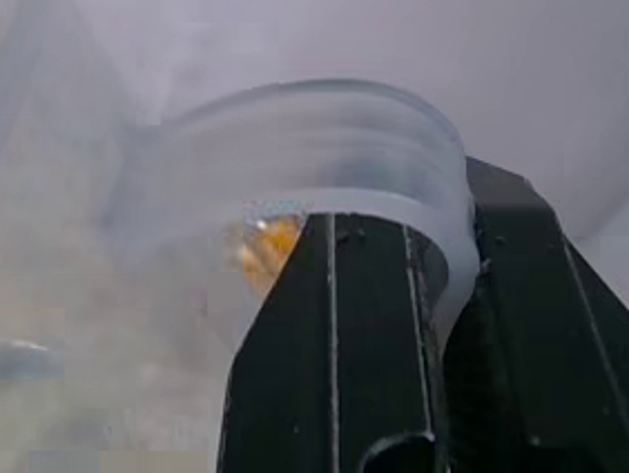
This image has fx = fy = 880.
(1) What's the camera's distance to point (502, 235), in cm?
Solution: About 7.6 centimetres.
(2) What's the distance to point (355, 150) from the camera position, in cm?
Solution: About 8.1 centimetres.
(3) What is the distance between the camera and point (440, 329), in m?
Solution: About 0.076 metres.
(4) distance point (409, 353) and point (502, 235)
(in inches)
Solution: About 0.6 inches.
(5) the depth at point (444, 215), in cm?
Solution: About 7.6 centimetres.
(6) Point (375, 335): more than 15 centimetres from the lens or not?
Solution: No.
